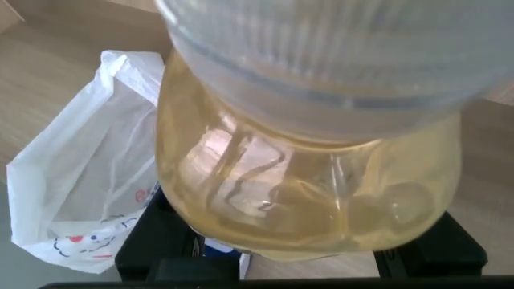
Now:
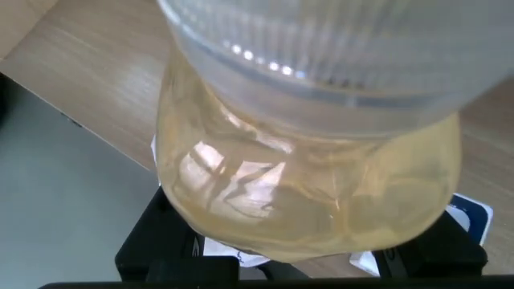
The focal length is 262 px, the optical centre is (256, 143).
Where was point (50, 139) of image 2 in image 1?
out of view
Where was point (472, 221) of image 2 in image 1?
hidden
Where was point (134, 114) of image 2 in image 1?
[28, 140]
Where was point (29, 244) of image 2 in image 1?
out of view
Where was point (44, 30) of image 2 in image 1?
out of view
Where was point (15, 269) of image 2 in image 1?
out of view
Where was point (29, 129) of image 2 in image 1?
out of view
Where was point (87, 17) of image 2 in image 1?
[3, 60]
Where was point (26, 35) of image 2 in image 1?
out of view
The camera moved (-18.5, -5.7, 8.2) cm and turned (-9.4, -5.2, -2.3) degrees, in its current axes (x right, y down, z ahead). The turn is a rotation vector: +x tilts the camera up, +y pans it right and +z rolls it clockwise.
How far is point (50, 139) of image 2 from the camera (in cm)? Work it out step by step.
Same point in image 1: out of view, so can't triangulate
Depth ≈ 134.2 cm
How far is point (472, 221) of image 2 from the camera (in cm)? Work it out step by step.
Same point in image 1: hidden, so can't triangulate
Depth ≈ 26.3 cm
